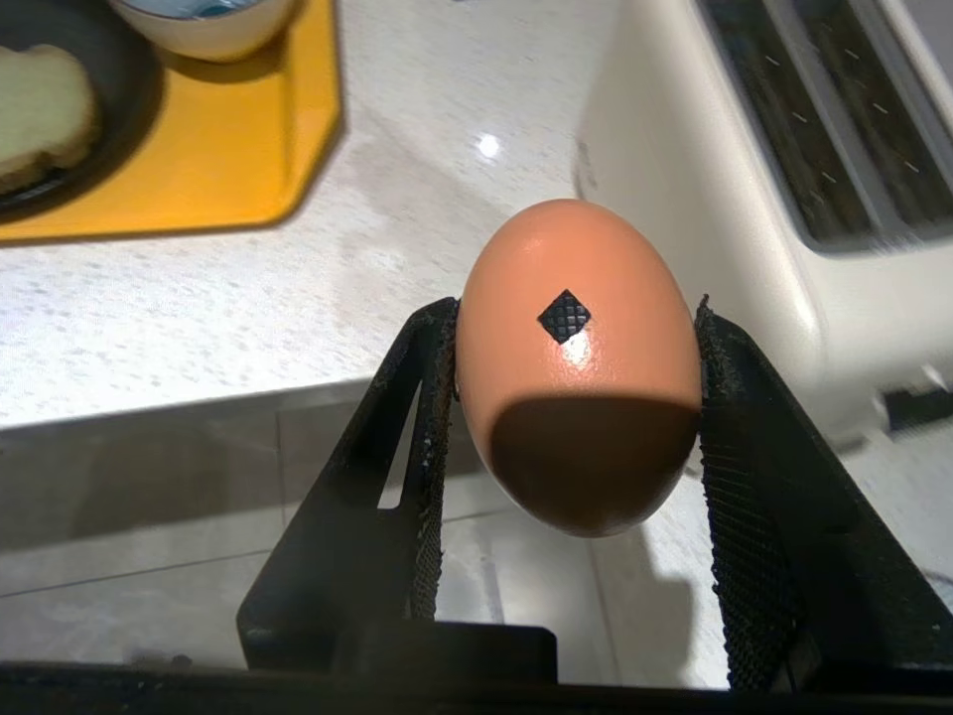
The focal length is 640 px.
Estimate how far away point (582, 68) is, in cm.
45.3
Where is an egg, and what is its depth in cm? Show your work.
Pixel: (575, 341)
Edge pixels: (456, 368), (699, 368)
Size in the image = 699 - 456 = 243 px
Actual size: about 4.5 cm
Distance = focal length * actual size / size in the image = 640 * 4.5 / 243 = 11.9 cm
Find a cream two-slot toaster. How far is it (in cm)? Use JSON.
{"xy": [782, 147], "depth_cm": 26.0}
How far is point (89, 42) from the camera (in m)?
0.40
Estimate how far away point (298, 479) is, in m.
1.17
